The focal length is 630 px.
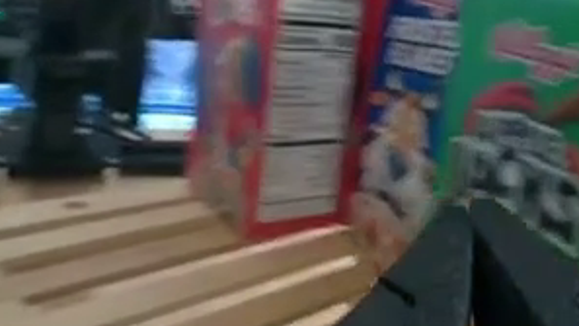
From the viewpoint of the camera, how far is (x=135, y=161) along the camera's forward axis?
2.556 feet

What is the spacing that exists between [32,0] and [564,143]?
544 mm

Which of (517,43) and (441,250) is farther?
(517,43)

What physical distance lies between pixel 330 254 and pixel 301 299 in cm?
3.7

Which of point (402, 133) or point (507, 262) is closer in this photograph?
point (507, 262)

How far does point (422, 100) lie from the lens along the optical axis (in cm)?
23.2

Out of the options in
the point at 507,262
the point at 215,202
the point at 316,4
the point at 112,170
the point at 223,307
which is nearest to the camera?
the point at 507,262

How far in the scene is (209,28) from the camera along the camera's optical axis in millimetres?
292

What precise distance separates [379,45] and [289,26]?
0.04m

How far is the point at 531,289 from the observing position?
6.9cm

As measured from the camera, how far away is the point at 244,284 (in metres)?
0.24

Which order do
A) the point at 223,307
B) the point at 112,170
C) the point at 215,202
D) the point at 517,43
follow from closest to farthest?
the point at 517,43, the point at 223,307, the point at 215,202, the point at 112,170

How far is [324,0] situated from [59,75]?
518mm

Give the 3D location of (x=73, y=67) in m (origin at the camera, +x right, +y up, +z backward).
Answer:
(-0.219, 0.101, -0.703)

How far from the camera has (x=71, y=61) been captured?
0.70m

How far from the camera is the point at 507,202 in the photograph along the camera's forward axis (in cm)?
17.0

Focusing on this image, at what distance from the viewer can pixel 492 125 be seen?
17.4 cm

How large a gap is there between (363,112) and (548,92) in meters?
0.12

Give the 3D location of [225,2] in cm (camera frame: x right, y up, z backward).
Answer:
(-2.7, 6.9, -27.8)

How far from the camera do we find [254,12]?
0.26 m

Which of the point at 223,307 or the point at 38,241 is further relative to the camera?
the point at 38,241

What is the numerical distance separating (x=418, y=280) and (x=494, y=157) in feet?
0.36

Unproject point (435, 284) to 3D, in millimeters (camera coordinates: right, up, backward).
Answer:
(17, -14, -72)
